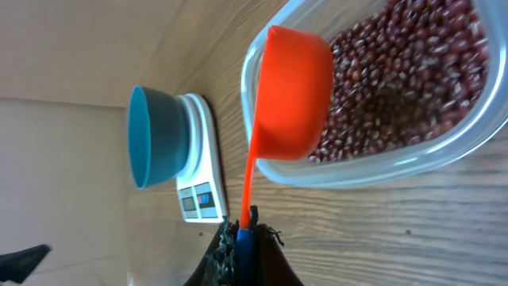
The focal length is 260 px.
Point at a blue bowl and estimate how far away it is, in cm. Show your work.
Pixel: (157, 127)
Edges: (158, 90), (158, 183)
Span in the image = 183 - 90 = 93 px
Physical span ~ 13.8 cm
Distance from the camera = focal length * physical span / span in the image = 260 * 13.8 / 93 = 38.6 cm
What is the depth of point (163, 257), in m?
0.66
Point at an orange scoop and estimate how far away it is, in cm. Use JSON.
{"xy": [297, 64], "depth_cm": 10.1}
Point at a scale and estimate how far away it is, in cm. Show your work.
Pixel: (200, 189)
Edges: (185, 94), (205, 222)
Span in the image = sqrt((205 - 185)**2 + (222 - 94)**2) = 130 px
Physical span ~ 21.1 cm
Distance from the camera = focal length * physical span / span in the image = 260 * 21.1 / 130 = 42.2 cm
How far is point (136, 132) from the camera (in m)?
0.48
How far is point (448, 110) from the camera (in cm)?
12.9
